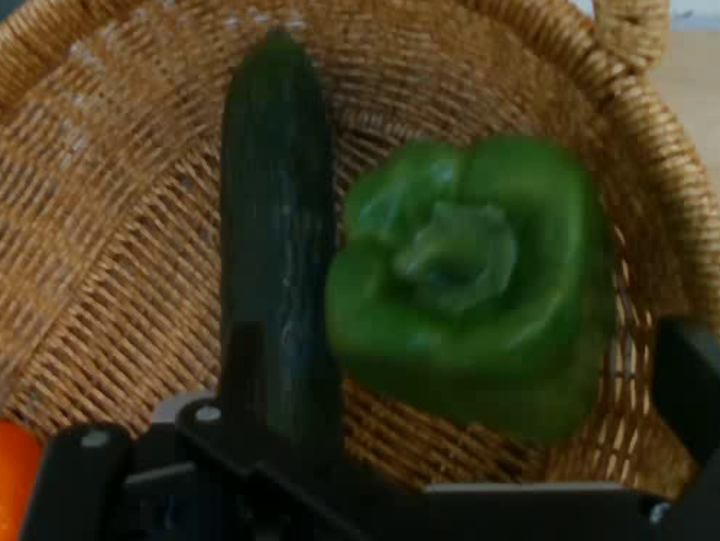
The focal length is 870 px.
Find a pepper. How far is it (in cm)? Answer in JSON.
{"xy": [472, 291], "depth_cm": 22.4}
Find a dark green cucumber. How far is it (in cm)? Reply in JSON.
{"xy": [276, 158], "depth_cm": 28.1}
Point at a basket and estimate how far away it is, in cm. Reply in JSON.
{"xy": [28, 269], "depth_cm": 33.5}
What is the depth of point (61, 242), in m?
0.336
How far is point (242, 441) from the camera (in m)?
0.121
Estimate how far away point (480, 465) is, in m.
0.278
